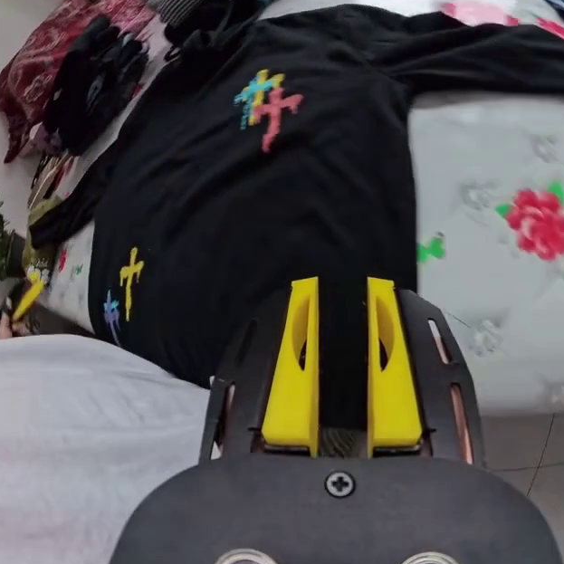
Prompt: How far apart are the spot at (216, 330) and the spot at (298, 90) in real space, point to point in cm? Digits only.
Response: 37.3

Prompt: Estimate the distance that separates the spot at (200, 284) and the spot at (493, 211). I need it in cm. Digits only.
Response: 37.8

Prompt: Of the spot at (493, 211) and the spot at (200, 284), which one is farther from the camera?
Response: spot at (200, 284)

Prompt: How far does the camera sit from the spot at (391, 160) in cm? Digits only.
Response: 25.1

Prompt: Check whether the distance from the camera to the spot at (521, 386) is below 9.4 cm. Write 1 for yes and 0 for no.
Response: 0

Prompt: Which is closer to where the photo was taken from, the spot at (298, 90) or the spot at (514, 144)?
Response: spot at (514, 144)

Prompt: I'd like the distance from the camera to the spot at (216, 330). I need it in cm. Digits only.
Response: 32.8

